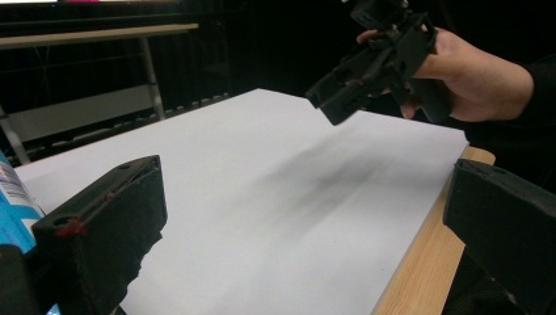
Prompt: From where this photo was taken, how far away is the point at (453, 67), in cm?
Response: about 25.2 centimeters

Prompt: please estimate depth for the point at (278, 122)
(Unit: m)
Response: about 0.561 meters

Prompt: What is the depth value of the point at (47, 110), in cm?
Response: about 156.8 centimeters

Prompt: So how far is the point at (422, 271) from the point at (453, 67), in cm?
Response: about 19.0 centimeters

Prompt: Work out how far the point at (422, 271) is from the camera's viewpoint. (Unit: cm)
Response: about 26.9 centimeters

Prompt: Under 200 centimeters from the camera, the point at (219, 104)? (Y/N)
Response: Y

